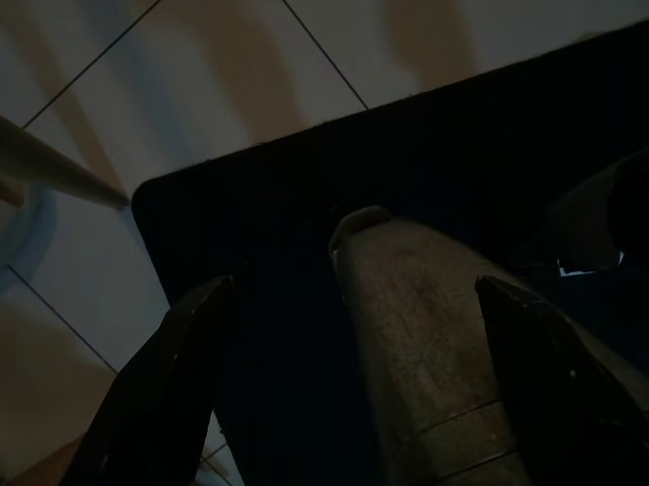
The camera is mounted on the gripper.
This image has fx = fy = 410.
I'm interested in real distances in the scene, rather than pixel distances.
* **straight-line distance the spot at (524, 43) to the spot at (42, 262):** 29 inches
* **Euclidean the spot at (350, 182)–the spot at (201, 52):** 10 inches
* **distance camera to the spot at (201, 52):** 21 inches
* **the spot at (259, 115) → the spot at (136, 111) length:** 6 inches
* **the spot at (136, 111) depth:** 21 inches
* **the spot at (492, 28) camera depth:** 21 inches
